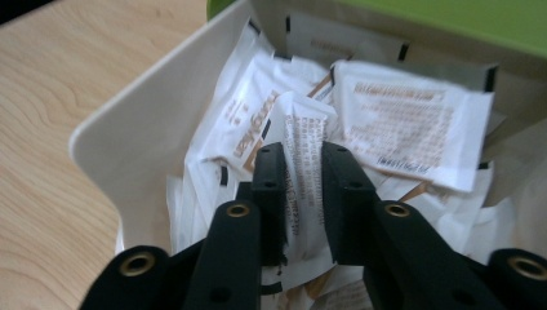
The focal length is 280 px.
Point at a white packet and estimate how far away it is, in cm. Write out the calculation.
Position in the image: (413, 118)
Edge pixels: (392, 172), (416, 76)
Size in the image = √((416 - 392)² + (172 - 76)²) = 99 px
Actual size ≈ 4.1 cm
Distance from the camera = focal length × actual size / size in the image = 280 × 4.1 / 99 = 11.6 cm
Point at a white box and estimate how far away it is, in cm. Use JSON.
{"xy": [129, 142], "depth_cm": 10.7}
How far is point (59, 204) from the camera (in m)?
0.197
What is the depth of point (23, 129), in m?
0.240
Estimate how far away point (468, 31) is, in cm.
9.2
